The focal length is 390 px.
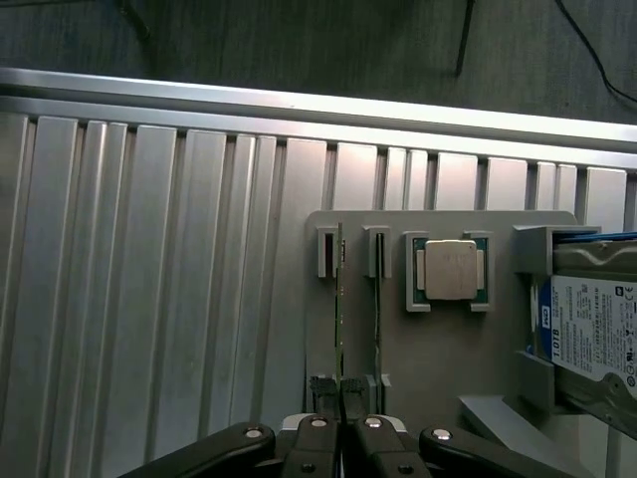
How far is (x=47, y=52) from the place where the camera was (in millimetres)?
1168

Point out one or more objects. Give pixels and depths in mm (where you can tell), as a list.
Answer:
- square silver processor (450, 272): 286 mm
- grey fixture (439, 349): 298 mm
- hard drive (587, 334): 233 mm
- ram (338, 299)
- ribbed aluminium worktop (149, 299): 302 mm

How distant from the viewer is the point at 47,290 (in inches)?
11.88

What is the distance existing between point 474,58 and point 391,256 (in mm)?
1169

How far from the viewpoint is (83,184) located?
0.31 m

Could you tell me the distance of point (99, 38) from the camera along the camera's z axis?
1.17m

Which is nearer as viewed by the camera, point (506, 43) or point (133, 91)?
point (133, 91)

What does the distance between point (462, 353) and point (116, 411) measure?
26.9cm

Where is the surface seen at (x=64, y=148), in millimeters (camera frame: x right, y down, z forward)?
(-200, -75, 306)

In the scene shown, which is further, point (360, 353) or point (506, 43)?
point (506, 43)

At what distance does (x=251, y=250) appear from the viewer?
0.31m

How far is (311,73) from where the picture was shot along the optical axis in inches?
46.51

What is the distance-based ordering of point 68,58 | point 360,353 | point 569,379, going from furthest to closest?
point 68,58
point 360,353
point 569,379

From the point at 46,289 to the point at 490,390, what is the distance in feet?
1.16

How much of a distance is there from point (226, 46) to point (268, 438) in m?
1.29

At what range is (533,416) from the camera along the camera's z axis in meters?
0.30

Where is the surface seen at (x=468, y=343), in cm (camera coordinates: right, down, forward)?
(11.5, 7.6, 29.9)

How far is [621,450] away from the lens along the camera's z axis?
0.30 m
